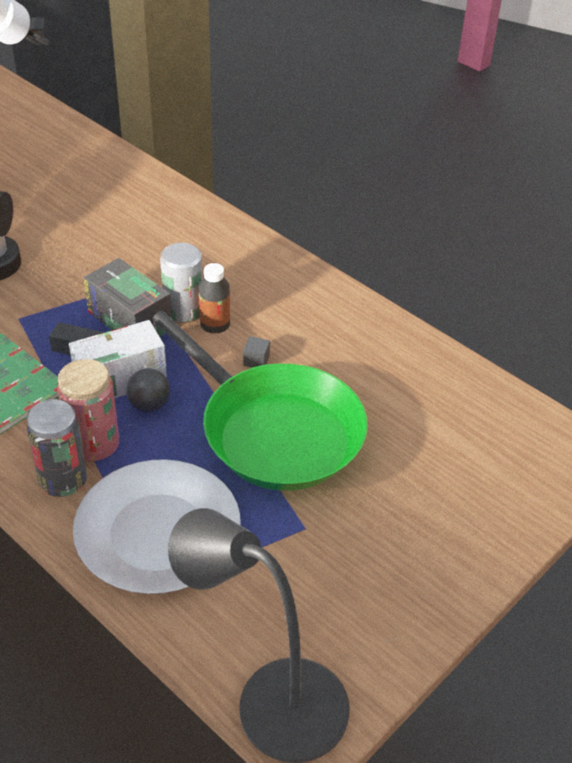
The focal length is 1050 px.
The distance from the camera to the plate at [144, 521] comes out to 1.45 m.
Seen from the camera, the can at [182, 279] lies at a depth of 1.68 m.
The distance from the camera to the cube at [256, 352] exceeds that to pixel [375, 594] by 0.27 m.
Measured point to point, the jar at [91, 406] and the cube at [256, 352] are 0.32 m apart.
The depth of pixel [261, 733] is 1.22 m.
